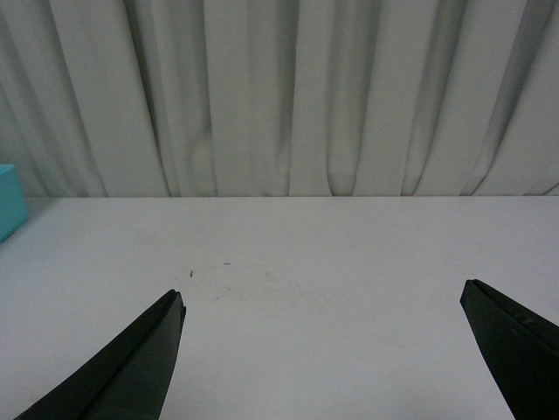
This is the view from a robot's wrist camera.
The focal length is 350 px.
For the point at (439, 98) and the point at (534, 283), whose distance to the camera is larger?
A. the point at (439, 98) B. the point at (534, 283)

A

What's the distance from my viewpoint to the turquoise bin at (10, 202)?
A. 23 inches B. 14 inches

A

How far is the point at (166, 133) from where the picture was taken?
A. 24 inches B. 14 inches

A

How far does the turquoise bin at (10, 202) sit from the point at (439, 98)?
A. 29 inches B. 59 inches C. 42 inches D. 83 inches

A

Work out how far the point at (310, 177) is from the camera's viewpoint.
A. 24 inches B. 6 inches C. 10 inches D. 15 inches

A

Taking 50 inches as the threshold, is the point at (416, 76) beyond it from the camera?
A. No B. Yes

A

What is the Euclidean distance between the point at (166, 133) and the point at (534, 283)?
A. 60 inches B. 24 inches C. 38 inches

B

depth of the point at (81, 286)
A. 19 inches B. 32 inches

A

